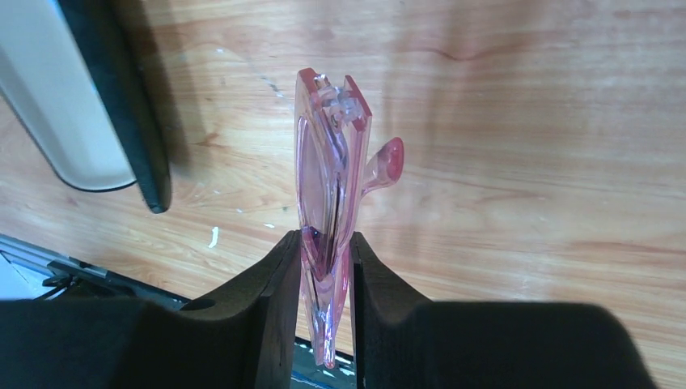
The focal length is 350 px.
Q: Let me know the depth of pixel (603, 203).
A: 5.7 in
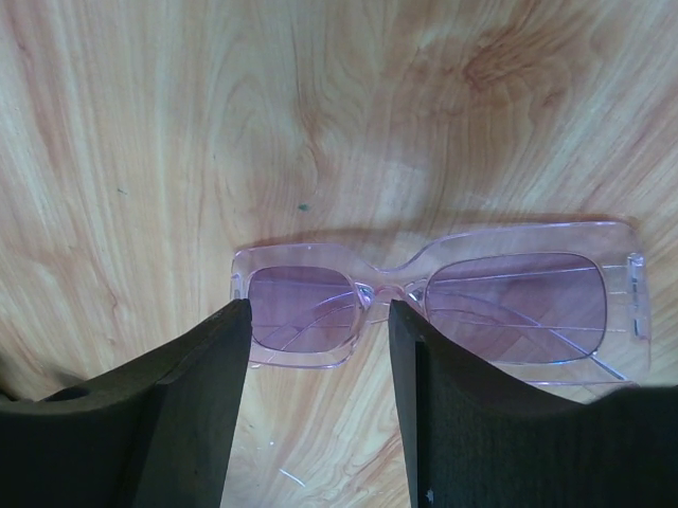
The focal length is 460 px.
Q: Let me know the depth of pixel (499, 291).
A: 6.2 in
